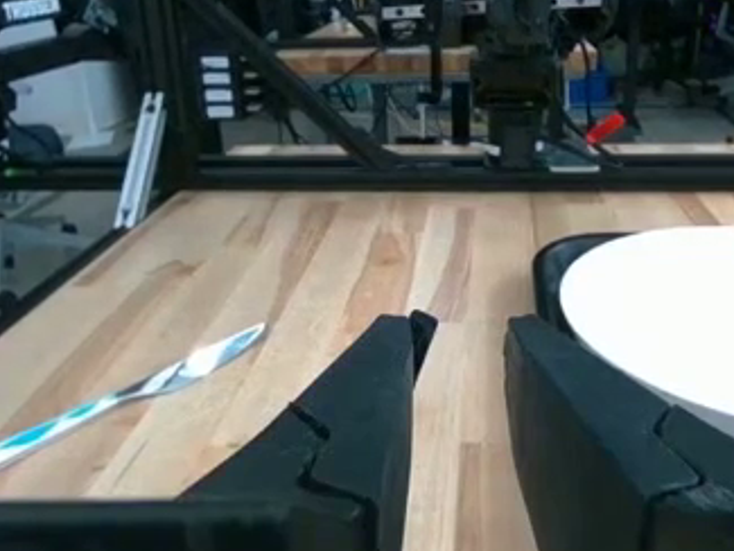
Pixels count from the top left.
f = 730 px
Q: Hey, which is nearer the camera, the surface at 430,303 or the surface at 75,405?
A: the surface at 75,405
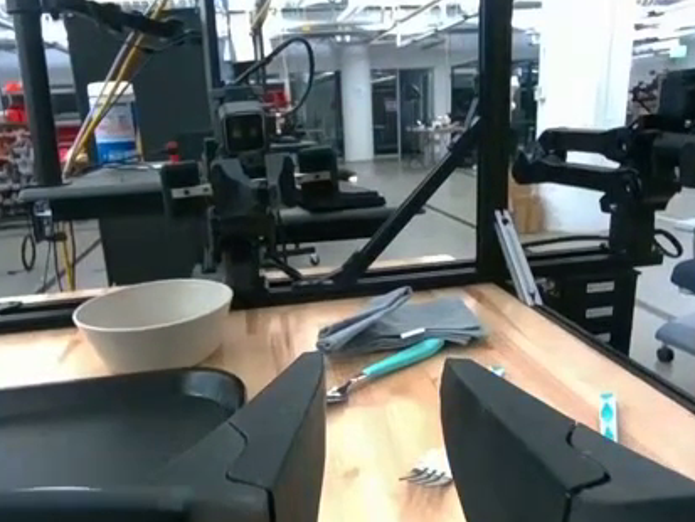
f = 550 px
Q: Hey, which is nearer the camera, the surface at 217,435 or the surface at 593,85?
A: the surface at 217,435
